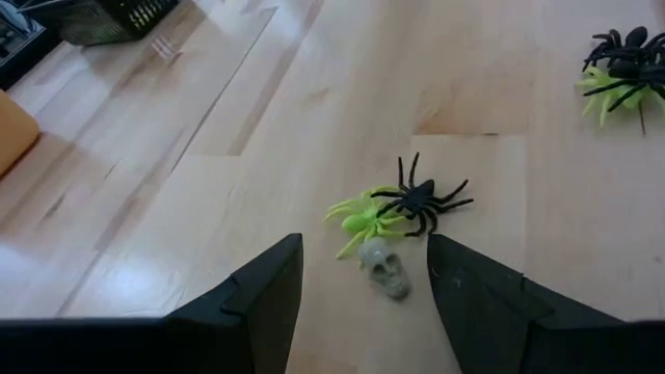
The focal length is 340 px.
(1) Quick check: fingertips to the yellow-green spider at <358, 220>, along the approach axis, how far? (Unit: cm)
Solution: About 1.6 cm
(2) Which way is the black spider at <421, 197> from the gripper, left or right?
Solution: Right
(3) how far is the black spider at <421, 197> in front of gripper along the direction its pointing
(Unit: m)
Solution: About 0.017 m
